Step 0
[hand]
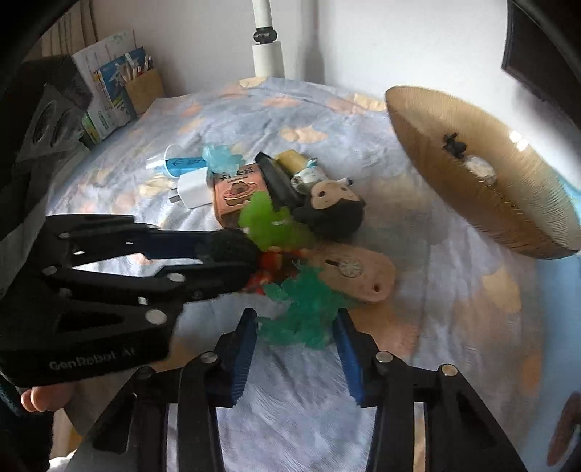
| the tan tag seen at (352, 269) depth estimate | 131 mm |
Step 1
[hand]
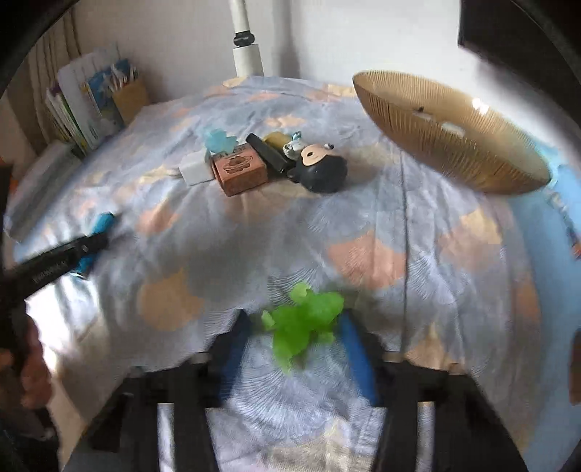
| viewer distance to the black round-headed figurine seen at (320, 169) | 150 mm |
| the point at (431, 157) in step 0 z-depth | 117 mm |
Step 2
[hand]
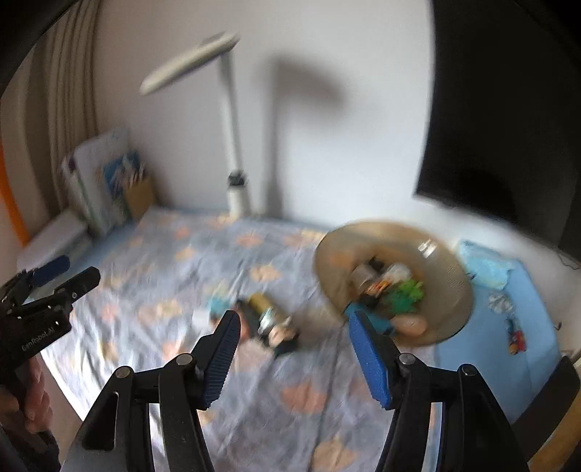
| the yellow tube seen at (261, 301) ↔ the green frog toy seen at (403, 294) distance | 226 mm |
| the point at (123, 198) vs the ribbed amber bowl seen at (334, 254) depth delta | 151 mm |
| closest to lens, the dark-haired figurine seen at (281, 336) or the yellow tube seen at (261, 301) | The dark-haired figurine |
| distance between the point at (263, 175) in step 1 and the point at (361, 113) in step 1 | 200 mm |
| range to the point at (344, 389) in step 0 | 104 mm |
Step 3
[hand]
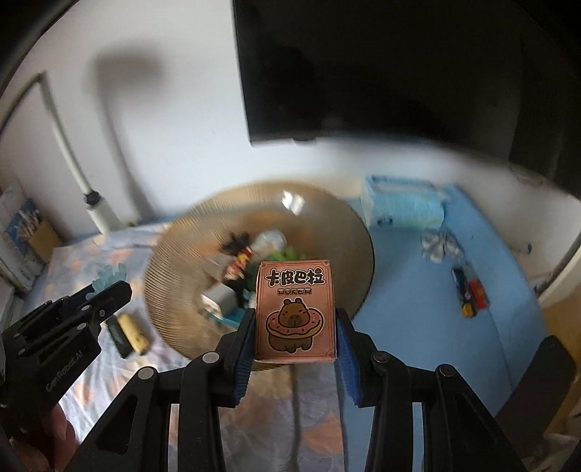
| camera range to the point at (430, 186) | 313 mm |
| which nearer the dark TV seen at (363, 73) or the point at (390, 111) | The dark TV seen at (363, 73) |
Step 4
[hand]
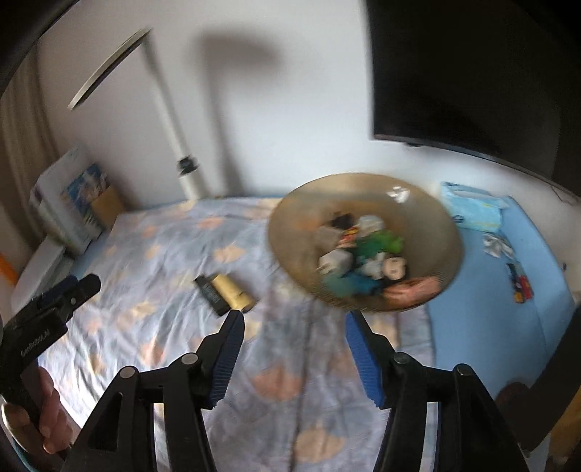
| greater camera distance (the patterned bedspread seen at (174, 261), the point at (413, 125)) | The patterned bedspread seen at (174, 261) |
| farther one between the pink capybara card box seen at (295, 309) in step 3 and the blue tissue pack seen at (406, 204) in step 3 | The blue tissue pack |
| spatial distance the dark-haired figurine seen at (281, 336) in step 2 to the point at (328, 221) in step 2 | 305 mm |
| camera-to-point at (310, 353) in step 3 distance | 96 mm |
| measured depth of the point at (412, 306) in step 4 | 186 mm |
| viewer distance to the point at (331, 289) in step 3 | 111 mm |
